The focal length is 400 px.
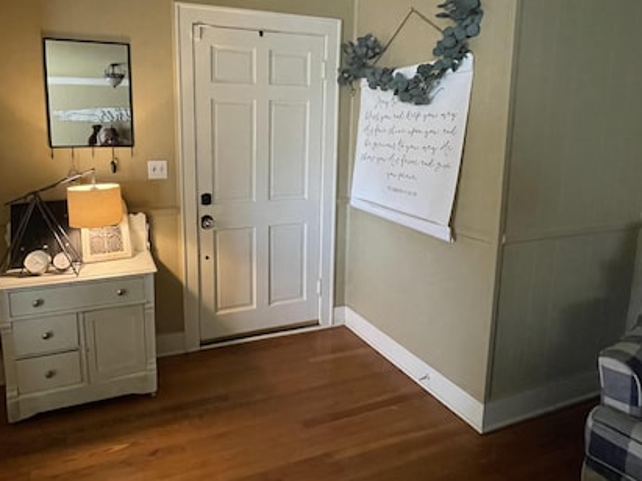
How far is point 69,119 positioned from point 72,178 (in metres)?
0.33

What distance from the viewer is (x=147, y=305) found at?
200 cm

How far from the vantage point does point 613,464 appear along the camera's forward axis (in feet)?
5.33

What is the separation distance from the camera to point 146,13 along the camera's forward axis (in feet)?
6.45

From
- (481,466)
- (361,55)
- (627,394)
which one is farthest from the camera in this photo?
(361,55)

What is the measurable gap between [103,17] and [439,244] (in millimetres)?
2140

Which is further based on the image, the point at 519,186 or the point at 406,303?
the point at 406,303

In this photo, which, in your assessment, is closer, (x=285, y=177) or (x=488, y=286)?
(x=488, y=286)

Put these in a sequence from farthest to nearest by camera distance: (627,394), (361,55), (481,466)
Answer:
(361,55) → (481,466) → (627,394)

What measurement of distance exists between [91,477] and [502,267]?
1945 mm

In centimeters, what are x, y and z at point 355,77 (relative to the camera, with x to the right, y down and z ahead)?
(20, -105, 252)

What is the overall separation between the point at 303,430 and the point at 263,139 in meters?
1.60

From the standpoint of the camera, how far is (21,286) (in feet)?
5.50

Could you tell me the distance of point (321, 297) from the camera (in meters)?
2.98

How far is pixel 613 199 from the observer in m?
2.19

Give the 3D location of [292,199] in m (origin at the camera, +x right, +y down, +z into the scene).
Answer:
(-0.21, -0.29, 2.67)

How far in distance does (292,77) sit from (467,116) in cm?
110

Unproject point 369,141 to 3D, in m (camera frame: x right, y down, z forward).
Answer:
(0.28, -0.63, 2.52)

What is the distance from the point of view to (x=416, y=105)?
215 cm

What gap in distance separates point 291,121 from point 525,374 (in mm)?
1824

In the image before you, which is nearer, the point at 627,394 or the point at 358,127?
the point at 627,394

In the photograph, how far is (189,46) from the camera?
2.10 m

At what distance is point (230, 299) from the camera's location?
2.65 meters
